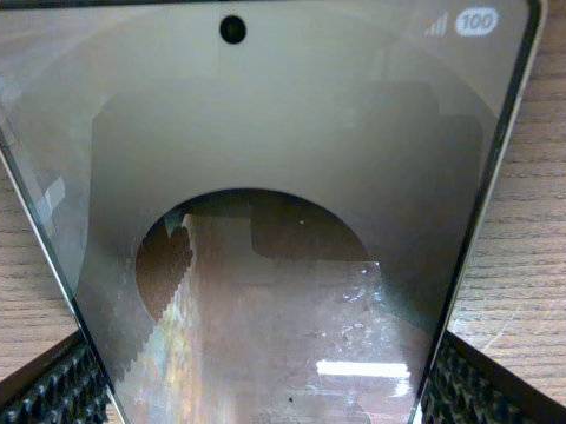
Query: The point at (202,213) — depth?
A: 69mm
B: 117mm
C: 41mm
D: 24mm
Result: A: 69mm
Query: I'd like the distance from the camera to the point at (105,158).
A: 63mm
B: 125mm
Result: A: 63mm
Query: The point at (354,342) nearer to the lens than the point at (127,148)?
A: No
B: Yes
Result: A: No
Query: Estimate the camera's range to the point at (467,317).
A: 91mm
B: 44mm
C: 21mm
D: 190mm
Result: A: 91mm
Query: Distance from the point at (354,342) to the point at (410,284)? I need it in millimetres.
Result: 19mm
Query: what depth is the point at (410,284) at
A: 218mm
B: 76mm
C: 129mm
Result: B: 76mm
